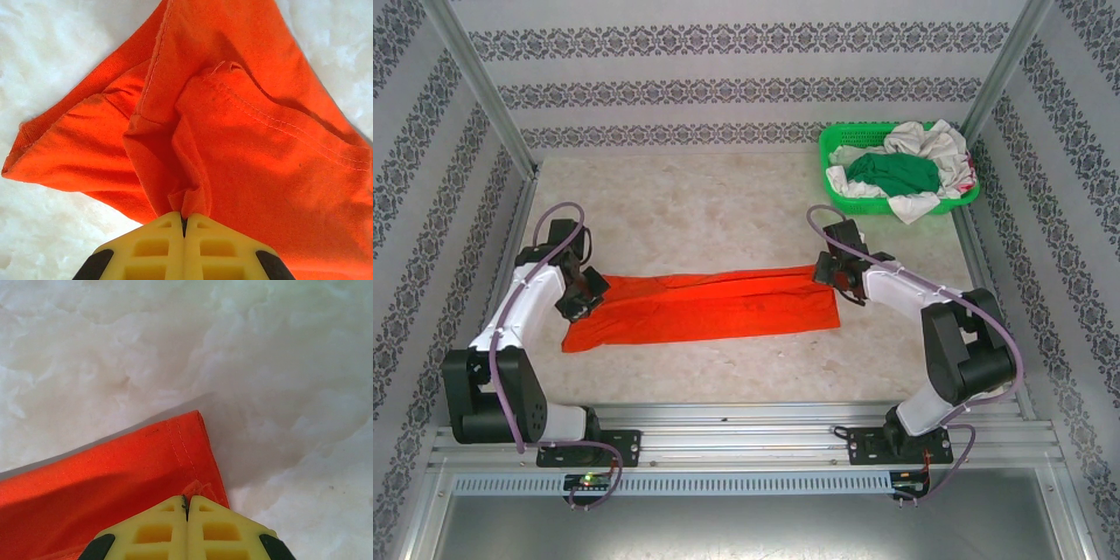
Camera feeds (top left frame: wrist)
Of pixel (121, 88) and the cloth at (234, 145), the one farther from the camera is the cloth at (234, 145).
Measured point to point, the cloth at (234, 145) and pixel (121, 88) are nine centimetres apart.
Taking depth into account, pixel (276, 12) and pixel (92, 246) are twenty-three centimetres apart.
